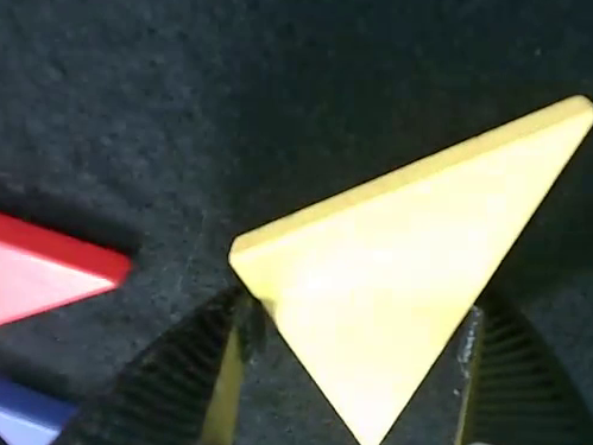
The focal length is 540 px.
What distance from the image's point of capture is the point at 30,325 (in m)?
0.131

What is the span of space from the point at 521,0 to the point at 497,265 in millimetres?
51

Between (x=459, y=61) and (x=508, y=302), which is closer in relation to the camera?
(x=459, y=61)

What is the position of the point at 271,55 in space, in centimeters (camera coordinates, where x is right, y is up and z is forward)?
(-0.4, 2.8, 8.9)

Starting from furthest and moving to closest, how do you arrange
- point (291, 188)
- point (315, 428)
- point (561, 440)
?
1. point (315, 428)
2. point (291, 188)
3. point (561, 440)

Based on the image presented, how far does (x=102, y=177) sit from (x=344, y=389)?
0.249 ft

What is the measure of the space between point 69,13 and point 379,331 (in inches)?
3.43

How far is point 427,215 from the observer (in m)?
0.102

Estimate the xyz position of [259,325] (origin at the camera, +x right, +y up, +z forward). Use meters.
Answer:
(-0.008, -0.023, 0.119)

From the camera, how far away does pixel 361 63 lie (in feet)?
0.292

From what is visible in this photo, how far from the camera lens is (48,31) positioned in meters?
0.090

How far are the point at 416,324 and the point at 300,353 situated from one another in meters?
0.028

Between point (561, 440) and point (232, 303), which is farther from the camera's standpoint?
point (232, 303)

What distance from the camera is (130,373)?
9.7 centimetres

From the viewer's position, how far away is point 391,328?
121mm

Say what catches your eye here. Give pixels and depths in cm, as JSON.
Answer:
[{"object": "red triangle", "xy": [7, 273], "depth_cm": 11.5}, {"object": "dark blue triangle", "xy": [13, 411], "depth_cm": 14.0}, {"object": "yellow triangle", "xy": [401, 268], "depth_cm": 11.1}]

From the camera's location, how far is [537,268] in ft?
0.364

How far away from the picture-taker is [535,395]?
0.297 feet
